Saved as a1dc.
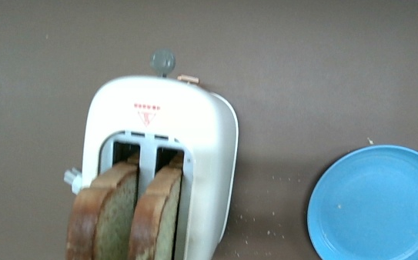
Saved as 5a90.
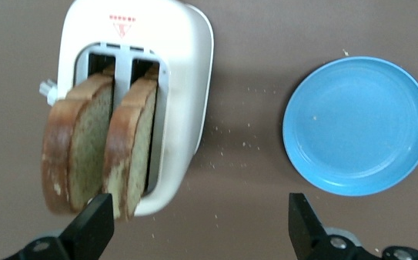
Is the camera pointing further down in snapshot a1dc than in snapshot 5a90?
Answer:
No.
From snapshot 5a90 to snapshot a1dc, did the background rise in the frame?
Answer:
No.
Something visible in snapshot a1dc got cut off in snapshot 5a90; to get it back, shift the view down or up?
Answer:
Up.
